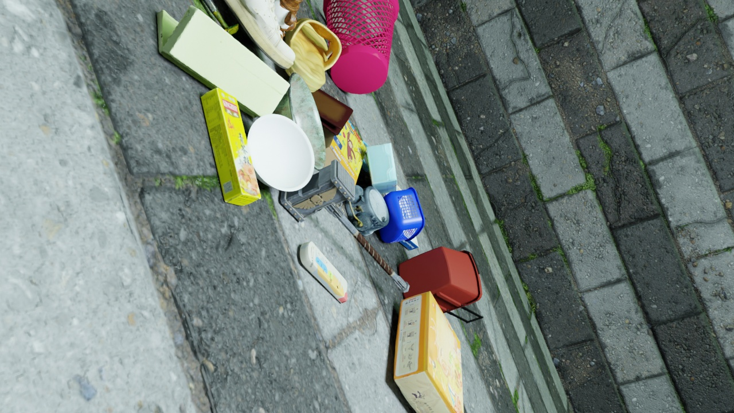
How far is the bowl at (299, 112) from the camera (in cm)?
83.6
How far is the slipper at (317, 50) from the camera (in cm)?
99.0
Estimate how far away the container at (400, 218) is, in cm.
105.9
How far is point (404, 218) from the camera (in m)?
1.209
